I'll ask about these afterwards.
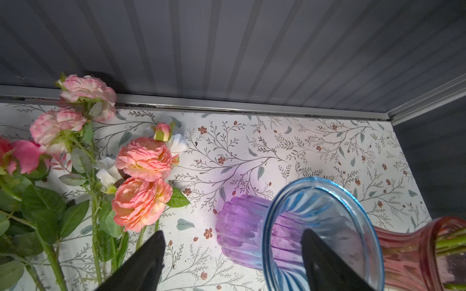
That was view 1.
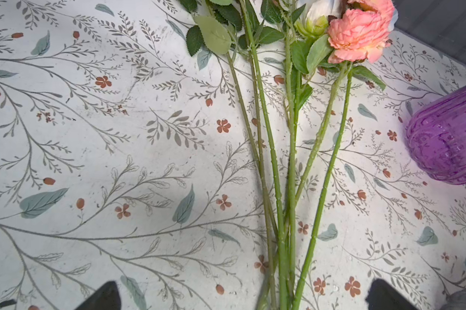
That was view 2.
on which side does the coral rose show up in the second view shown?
right
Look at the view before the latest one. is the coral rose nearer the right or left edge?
left
